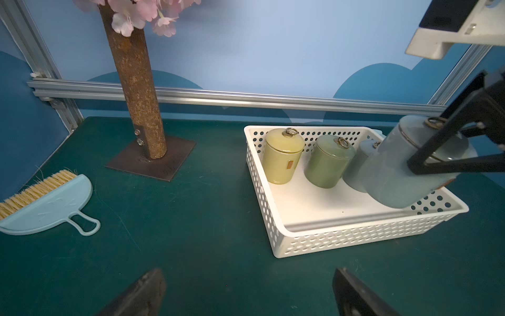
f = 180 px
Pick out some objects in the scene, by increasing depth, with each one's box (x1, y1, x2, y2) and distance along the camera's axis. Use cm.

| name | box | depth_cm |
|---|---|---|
| white plastic basket | [244, 126, 468, 258] | 32.5 |
| yellow canister | [262, 127, 305, 184] | 32.5 |
| green canister | [305, 135, 356, 188] | 33.7 |

